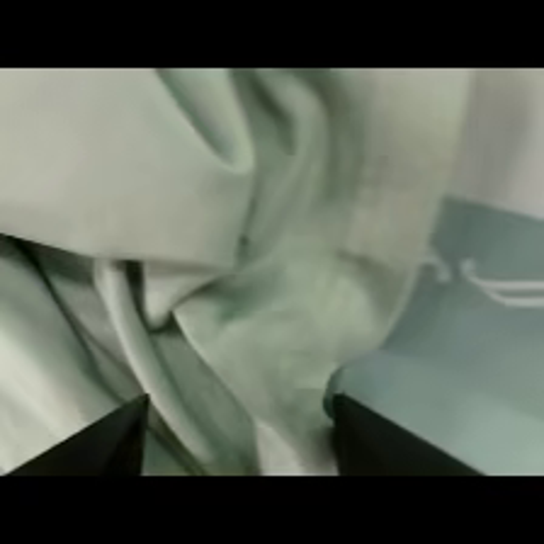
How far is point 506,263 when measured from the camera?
136mm

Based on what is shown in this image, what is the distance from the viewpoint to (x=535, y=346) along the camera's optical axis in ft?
0.447

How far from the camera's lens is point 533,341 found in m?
0.136

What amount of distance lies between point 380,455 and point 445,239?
0.060 meters

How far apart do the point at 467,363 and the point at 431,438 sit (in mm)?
26

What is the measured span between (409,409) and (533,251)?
56 millimetres

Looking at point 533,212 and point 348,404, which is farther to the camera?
point 348,404

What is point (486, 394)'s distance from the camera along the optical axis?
5.83 inches

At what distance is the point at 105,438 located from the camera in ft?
0.497

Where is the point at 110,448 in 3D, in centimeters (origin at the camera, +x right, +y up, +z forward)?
(-3.3, -3.9, 14.8)

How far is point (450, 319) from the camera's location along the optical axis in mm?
148

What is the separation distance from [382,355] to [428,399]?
1.7cm

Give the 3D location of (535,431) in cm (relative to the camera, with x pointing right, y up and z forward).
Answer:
(7.6, -3.3, 14.3)

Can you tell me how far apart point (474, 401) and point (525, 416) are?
1.2 cm

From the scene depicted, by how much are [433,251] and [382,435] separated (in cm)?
5.3

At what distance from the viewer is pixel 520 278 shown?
13.5 centimetres

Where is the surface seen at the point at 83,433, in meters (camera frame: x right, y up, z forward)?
(-0.043, -0.037, 0.157)

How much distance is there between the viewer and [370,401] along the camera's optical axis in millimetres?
167

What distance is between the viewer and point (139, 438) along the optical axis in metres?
0.178
